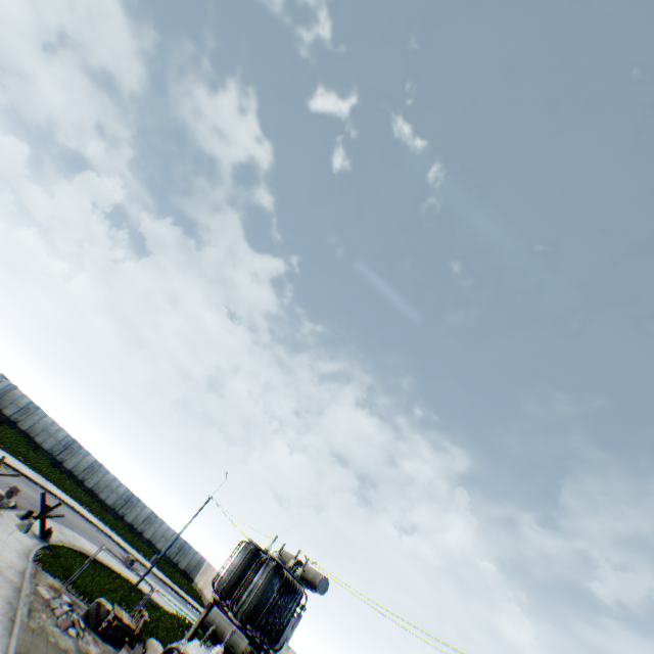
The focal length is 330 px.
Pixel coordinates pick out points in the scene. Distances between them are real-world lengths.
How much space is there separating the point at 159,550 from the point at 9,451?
90.5 ft

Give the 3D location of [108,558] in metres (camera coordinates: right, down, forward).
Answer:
(-17.36, 18.41, 26.02)

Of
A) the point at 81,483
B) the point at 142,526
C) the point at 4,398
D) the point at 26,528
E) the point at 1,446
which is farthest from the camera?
the point at 142,526

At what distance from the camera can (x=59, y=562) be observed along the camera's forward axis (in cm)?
1773

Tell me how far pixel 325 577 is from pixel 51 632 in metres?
11.4

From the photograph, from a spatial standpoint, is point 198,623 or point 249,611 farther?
point 198,623

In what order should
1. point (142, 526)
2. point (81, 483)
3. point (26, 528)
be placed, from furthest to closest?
1. point (142, 526)
2. point (81, 483)
3. point (26, 528)

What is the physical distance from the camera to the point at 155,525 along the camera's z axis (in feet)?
156

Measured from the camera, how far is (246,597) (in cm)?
1512

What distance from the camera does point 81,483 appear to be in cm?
4331

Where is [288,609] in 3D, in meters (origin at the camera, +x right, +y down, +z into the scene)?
(-1.85, 13.65, 15.80)

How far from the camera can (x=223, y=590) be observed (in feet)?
54.2

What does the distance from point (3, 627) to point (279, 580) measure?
9998 millimetres

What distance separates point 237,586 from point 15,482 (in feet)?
66.4

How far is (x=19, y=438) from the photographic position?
37.2m

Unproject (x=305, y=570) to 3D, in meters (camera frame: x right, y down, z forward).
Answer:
(-1.19, 13.17, 17.67)

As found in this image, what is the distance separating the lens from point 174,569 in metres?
45.6

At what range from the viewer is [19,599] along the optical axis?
12289mm

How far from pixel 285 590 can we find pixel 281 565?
985 mm

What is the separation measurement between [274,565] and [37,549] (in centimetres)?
1265

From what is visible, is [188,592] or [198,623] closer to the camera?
[198,623]

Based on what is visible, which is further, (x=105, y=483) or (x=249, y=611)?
(x=105, y=483)

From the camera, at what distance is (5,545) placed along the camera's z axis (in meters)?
14.9
